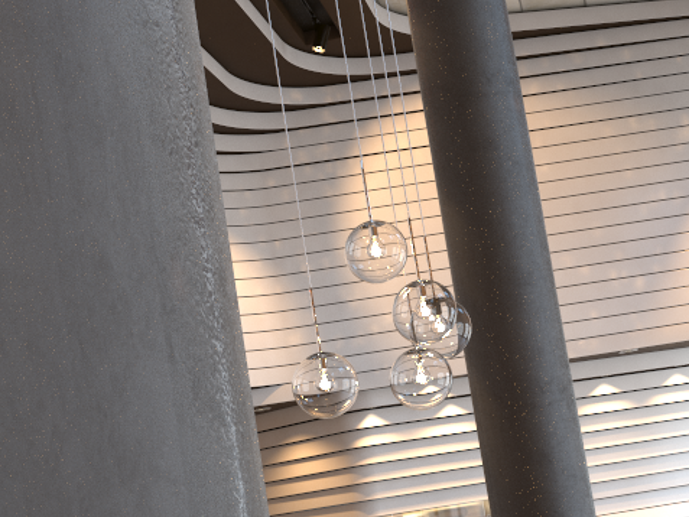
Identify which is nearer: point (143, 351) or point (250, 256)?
point (143, 351)

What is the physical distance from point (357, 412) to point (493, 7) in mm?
8334

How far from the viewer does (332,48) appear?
12.5 metres

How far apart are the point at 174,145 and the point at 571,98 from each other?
13.0m

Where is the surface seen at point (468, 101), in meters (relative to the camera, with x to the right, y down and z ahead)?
(0.45, -0.57, 4.73)

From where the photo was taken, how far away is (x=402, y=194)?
12877 millimetres

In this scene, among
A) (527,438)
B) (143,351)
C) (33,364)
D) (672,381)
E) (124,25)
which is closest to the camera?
(33,364)

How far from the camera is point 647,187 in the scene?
12.9m

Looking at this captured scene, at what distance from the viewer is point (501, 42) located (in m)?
4.82

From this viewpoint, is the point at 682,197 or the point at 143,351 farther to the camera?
the point at 682,197

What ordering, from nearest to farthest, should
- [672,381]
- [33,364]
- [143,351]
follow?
[33,364], [143,351], [672,381]

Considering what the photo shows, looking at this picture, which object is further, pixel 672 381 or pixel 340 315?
pixel 672 381

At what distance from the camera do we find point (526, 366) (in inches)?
178

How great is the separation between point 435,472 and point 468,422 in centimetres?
91

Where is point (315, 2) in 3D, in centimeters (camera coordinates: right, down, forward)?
(-26, -228, 1167)

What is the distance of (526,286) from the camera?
4597 millimetres

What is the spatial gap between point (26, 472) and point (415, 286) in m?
3.01

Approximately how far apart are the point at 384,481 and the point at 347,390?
1003 cm

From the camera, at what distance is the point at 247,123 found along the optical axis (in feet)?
41.7

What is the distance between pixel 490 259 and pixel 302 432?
880 cm

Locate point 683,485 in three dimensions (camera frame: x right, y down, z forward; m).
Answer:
(3.76, 2.52, 14.00)

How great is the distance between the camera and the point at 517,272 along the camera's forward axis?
4.60m

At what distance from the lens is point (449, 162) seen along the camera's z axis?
4.74m
